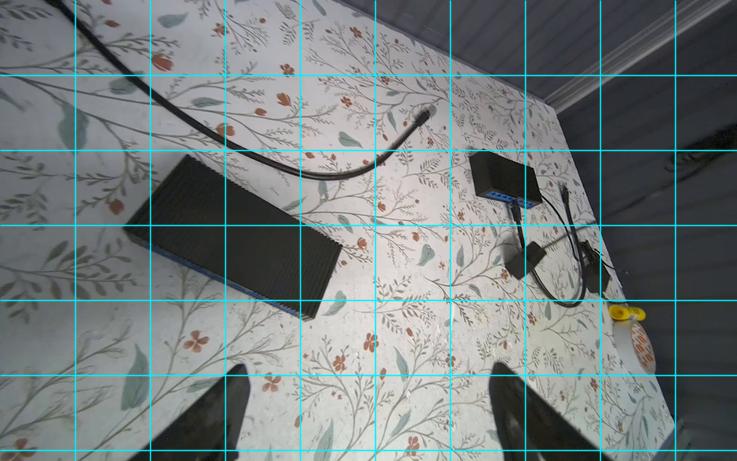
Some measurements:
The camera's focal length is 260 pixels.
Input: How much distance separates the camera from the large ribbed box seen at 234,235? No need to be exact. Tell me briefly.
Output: It's 20 cm away.
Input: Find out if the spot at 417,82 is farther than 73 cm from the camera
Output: No
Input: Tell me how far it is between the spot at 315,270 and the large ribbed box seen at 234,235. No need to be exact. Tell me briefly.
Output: Somewhere around 7 cm.
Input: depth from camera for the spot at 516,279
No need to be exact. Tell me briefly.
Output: 40 cm, roughly.
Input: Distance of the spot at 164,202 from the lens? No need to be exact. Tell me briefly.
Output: Roughly 18 cm from the viewpoint.
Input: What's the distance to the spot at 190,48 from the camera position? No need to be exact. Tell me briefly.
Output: The spot at 190,48 sits about 25 cm away.
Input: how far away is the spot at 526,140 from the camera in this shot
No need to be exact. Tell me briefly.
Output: It's 55 cm away.
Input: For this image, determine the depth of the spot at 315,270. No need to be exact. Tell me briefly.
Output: About 22 cm from the camera.
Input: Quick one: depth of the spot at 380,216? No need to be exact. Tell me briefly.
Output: The camera is 30 cm from the spot at 380,216.
